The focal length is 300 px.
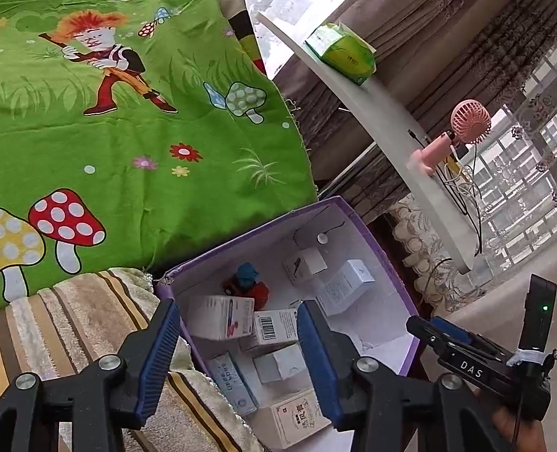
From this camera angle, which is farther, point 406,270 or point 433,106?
point 406,270

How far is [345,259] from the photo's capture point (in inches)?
17.92

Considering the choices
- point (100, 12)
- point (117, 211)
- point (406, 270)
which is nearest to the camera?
point (117, 211)

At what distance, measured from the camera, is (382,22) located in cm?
75.0

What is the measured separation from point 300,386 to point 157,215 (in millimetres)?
278

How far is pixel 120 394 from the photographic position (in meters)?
0.062

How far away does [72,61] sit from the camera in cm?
27.2

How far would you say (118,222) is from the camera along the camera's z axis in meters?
0.211

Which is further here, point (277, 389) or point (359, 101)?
point (359, 101)

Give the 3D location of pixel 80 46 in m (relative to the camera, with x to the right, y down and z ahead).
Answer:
(-0.265, -0.257, 0.293)

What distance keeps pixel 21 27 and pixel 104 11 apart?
143 millimetres

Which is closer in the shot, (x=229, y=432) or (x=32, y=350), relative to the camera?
(x=32, y=350)

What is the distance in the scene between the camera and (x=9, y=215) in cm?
15.3

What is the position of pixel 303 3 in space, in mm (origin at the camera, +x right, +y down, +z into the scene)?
(102, -664, 715)

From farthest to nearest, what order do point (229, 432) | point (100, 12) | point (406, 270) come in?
point (406, 270) → point (100, 12) → point (229, 432)

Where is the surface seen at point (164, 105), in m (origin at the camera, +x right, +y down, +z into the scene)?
(-0.134, -0.148, 0.322)

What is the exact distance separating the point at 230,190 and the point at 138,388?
0.258 meters

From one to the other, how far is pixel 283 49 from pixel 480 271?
4.850ft

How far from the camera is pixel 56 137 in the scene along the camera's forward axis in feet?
0.686

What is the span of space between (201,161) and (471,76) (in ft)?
4.460

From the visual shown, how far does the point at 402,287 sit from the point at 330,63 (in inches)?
17.54

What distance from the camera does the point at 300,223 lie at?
420mm

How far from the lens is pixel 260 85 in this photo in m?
0.378
